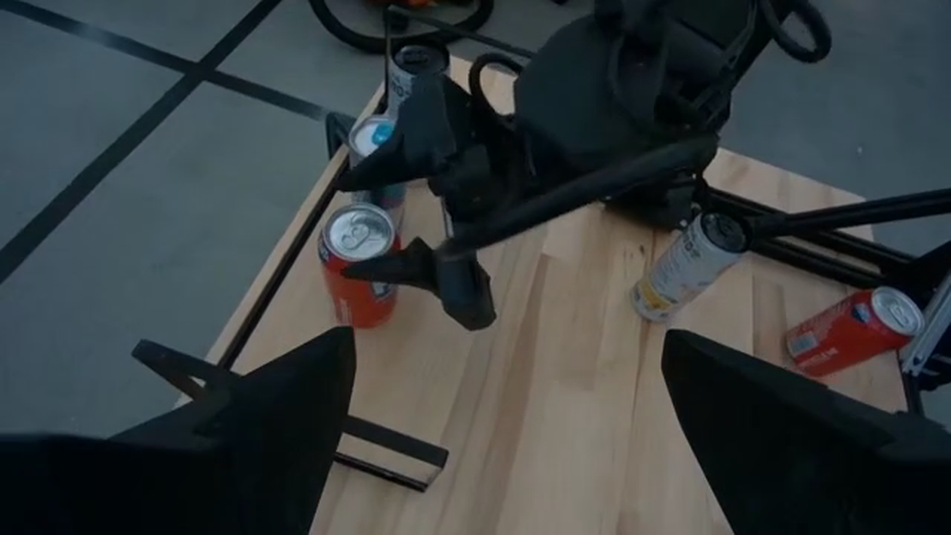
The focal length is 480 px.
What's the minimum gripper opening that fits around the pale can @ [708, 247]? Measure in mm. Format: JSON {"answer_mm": 52}
